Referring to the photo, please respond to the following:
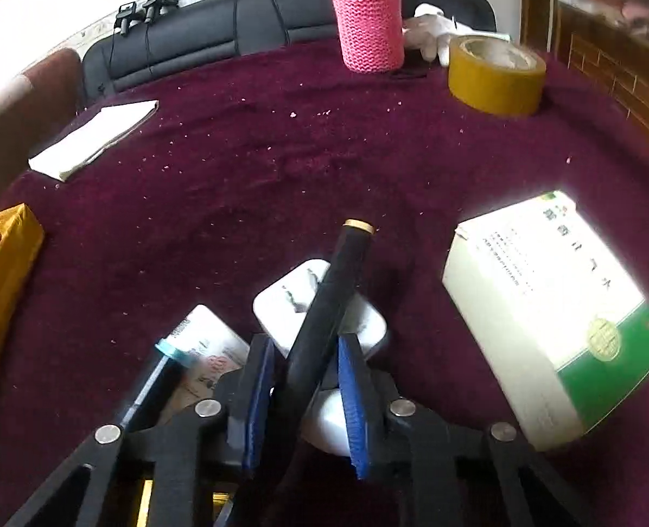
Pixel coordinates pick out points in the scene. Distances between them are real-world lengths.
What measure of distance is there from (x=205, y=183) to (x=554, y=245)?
0.794 ft

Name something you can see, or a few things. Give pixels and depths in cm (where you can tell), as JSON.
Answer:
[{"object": "yellow tape roll", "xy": [495, 75], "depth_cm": 24.8}, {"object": "pink knitted flask", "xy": [368, 18], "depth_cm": 29.8}, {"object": "gold band", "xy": [358, 226]}]

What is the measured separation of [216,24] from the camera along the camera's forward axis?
102.4cm

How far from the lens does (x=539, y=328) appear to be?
105 mm

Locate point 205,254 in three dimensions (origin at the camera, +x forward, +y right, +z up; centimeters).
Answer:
(20.4, -7.5, 0.6)

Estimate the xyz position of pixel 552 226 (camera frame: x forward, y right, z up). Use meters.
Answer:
(0.130, 0.107, 0.017)

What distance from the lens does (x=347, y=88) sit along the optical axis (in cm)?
33.4

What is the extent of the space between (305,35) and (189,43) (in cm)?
46.6

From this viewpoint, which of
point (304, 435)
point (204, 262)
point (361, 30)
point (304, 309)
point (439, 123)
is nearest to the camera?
point (304, 435)

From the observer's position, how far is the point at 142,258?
0.687 feet

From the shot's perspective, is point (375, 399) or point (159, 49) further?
point (159, 49)

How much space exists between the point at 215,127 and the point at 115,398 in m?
0.275

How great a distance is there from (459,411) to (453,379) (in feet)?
0.051

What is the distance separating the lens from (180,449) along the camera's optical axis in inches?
2.37

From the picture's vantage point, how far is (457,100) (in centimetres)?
29.7

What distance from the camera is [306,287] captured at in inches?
5.71

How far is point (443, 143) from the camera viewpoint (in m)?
0.249

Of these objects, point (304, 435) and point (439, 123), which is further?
point (439, 123)
